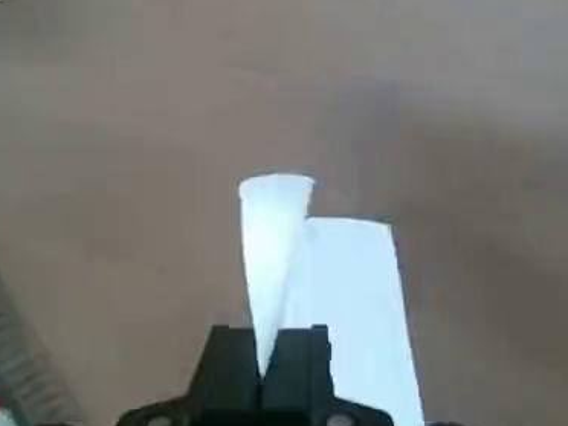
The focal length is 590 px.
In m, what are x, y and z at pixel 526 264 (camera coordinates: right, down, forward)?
(0.168, 0.036, 0.406)

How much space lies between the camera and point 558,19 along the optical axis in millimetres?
364

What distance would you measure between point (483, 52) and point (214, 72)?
197 mm

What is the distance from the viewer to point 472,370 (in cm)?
43.5

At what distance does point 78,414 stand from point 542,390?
0.407 metres

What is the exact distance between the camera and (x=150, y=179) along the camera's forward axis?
48.7 centimetres

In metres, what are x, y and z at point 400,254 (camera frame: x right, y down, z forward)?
(0.086, 0.030, 0.433)

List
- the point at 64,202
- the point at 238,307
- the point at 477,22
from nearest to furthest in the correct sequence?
the point at 477,22, the point at 238,307, the point at 64,202

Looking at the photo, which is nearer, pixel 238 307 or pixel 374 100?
pixel 374 100

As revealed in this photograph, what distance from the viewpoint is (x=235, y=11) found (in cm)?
43.1

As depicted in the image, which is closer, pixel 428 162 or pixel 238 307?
pixel 428 162

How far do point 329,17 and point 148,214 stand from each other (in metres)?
0.217

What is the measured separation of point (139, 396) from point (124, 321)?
0.070 meters

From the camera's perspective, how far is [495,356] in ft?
1.403

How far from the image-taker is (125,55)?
0.469 metres

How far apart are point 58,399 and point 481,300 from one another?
0.397 meters

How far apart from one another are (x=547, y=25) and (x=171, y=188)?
11.91 inches

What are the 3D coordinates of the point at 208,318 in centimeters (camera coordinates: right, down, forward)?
(-6.2, 8.6, 49.8)

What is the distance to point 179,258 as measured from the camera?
0.494m

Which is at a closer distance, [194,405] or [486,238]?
[194,405]

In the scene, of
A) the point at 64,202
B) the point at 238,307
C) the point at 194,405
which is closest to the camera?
the point at 194,405

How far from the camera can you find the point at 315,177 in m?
0.441

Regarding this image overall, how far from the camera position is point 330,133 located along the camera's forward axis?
429 mm
